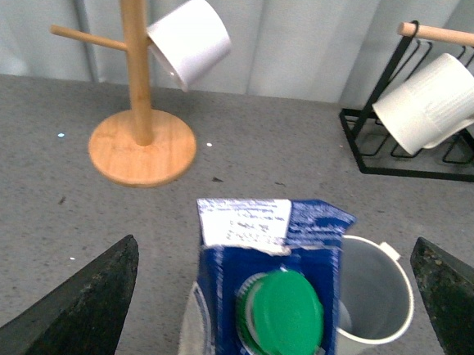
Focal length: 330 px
For the fingers to line up with the small white cup located at column 190, row 38, the hand should shift 5.9 cm left.
For the fingers to line up with the wooden mug tree located at column 142, row 146, the hand should shift 13.1 cm left.
For the fingers to line up with the green cap located at column 286, row 326, the hand should shift 0.4 cm right.
The gripper's remaining advance to be level with the wooden mug tree located at column 142, row 146 is 29.5 cm.
Depth-wise, along the approach, the small white cup located at column 190, row 38 lies in front of the fingers by 26.0 cm.
